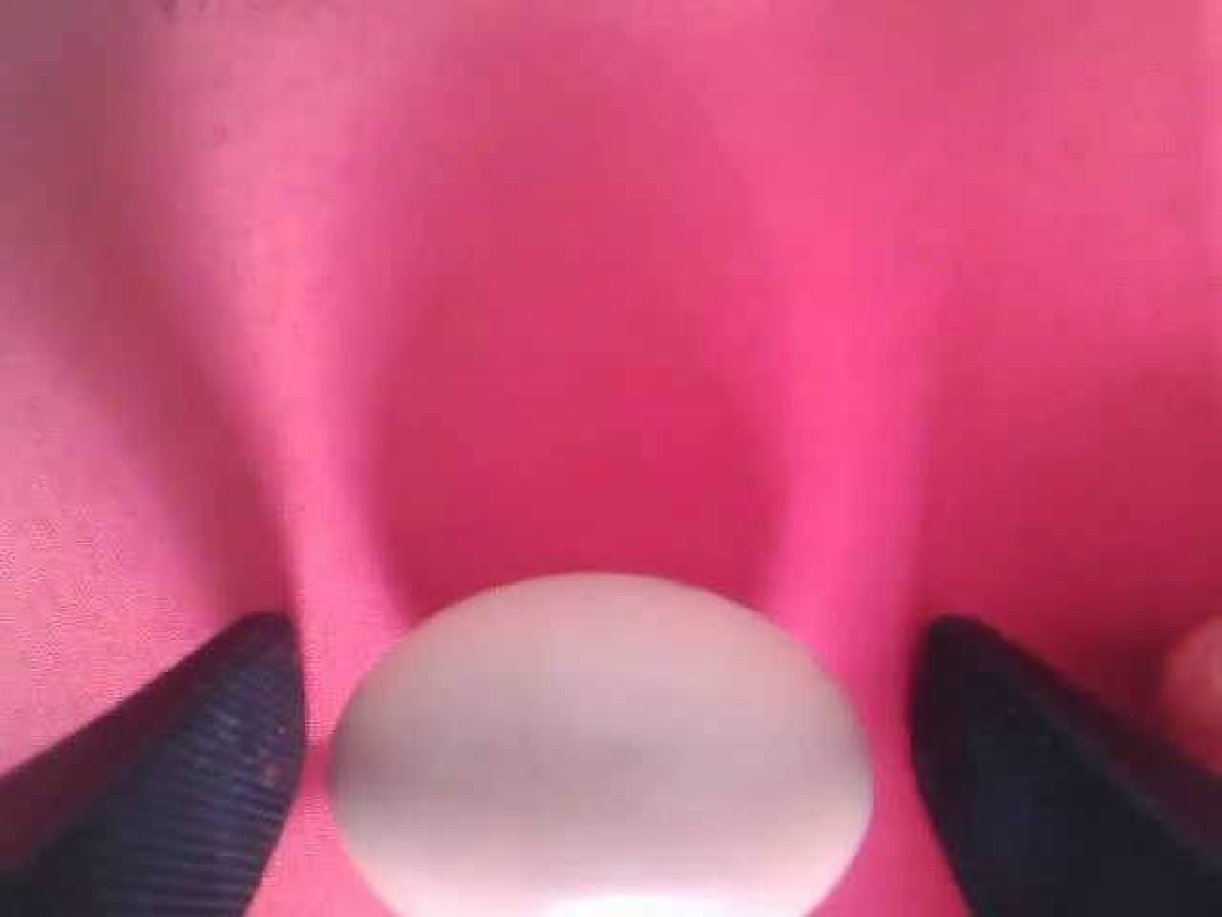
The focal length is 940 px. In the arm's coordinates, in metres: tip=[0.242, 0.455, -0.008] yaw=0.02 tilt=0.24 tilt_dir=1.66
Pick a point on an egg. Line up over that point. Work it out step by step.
Egg: pixel (602, 747)
Going straight down, the gripper lands at: (618, 683)
Error right in the picture ≈ -0.002 m
Error up in the picture ≈ 0.007 m, ignoring height (the point only appears below the landing spot because of the viewpoint)
Picture right, in the arm's axes = (cos(yaw), sin(yaw)) = (cos(0.02), sin(0.02)) = (1.000, 0.020)
Picture up, in the arm's axes = (-sin(yaw), cos(yaw)) = (-0.020, 1.000)
Move = error right × picture right + error up × picture up = -0.002 × (1.000, 0.020) + 0.007 × (-0.020, 1.000) = (-0.002, 0.007) m
Goal = tip + move = (0.242, 0.455) + (-0.002, 0.007) = (0.240, 0.462) m
Distance to move = √((-0.002)² + 0.007²) = 0.007 m
Lined up already (within 0.02 m)? 0.007 < 0.02, so yes
